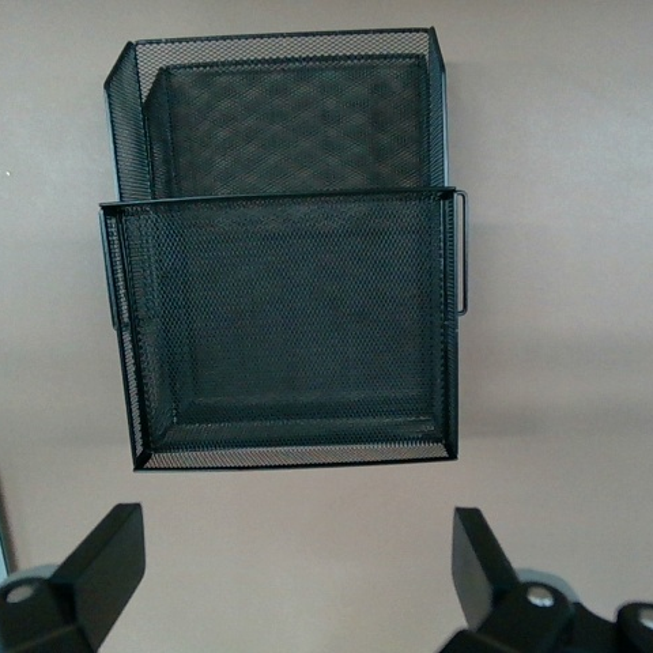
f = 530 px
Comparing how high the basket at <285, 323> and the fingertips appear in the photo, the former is higher.
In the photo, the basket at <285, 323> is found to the left of the gripper.
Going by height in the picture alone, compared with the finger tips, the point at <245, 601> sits lower.
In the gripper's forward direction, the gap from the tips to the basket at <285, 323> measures 365 millimetres.
